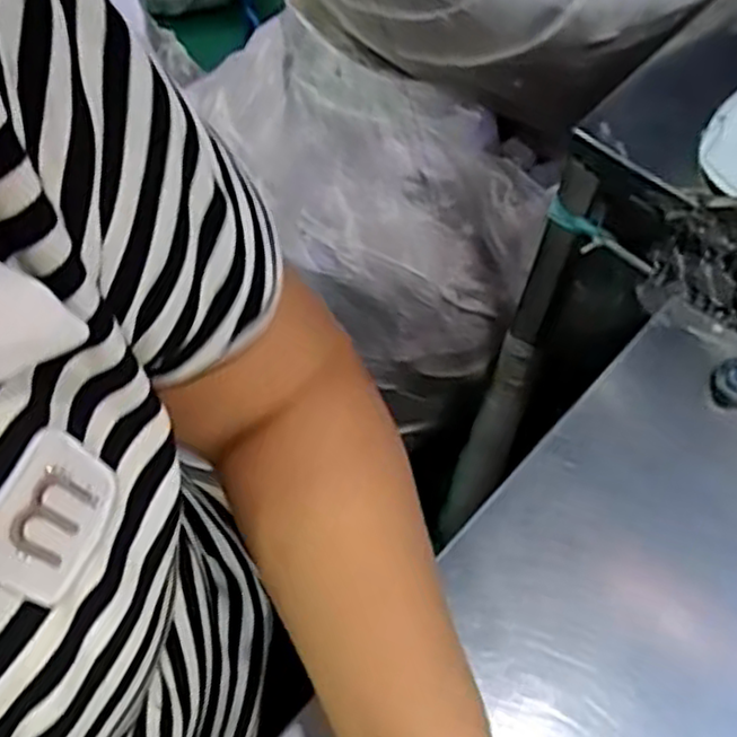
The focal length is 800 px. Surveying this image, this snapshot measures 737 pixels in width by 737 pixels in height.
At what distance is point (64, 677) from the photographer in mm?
212

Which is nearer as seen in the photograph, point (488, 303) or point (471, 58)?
point (471, 58)

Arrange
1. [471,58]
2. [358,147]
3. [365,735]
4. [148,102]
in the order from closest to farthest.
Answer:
[148,102] < [365,735] < [471,58] < [358,147]

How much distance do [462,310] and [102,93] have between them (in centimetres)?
56.8

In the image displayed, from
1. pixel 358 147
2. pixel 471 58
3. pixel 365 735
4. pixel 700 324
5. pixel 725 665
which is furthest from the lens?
pixel 358 147

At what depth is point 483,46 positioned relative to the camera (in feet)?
2.045

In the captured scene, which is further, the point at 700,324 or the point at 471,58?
the point at 471,58

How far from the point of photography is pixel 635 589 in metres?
0.415

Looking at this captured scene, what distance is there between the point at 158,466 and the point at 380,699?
0.123 m

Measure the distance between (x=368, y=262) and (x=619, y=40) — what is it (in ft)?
0.884

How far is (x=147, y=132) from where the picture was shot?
23.1 centimetres

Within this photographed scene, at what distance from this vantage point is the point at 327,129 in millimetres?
738

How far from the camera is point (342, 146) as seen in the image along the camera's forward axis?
2.404 feet

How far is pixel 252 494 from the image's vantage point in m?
0.334

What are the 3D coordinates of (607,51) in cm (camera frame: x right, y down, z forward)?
(19.3, -25.5, 67.4)

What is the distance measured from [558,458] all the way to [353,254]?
343 millimetres

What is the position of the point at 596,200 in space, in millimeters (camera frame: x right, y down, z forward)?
(167, -122, 603)

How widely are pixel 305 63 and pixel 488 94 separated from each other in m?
0.164

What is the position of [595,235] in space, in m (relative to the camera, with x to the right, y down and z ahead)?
(0.172, -0.100, 0.623)

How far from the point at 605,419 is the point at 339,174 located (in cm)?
36.5

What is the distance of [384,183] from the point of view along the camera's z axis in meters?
0.724

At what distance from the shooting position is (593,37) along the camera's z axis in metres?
0.629

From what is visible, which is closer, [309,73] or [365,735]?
[365,735]
